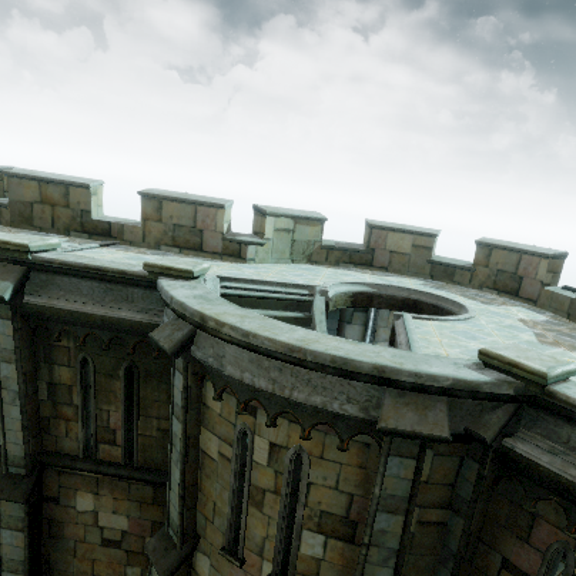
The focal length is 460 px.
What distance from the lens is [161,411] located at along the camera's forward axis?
995cm

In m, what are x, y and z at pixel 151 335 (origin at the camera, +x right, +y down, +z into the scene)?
(-2.19, 0.84, 7.75)

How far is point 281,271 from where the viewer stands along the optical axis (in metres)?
12.3

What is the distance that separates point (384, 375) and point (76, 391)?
7.57 m

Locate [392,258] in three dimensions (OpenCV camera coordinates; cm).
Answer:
(341, -87, 1461)

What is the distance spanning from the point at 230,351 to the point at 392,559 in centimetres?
383

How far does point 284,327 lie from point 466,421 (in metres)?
2.85

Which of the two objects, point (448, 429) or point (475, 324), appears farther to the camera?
point (475, 324)

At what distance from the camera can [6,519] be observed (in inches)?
407

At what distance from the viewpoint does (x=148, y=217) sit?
42.8 ft

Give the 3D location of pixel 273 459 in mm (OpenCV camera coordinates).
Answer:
(-219, 2650, 6760)

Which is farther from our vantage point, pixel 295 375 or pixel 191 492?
pixel 191 492

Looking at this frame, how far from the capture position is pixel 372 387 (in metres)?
5.70

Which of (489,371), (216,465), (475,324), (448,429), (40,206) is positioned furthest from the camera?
(40,206)

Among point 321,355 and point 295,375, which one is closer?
point 321,355

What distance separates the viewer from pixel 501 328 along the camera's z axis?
875cm

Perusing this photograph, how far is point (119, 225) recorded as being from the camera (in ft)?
43.4

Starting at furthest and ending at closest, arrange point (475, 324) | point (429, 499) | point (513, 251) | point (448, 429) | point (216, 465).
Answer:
point (513, 251) > point (475, 324) > point (216, 465) > point (429, 499) > point (448, 429)

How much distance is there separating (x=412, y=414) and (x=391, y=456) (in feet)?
2.55

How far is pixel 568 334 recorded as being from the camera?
8951 mm

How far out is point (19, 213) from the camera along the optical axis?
13.7 meters

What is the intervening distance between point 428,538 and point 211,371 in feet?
13.8

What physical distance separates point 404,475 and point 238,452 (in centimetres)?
276
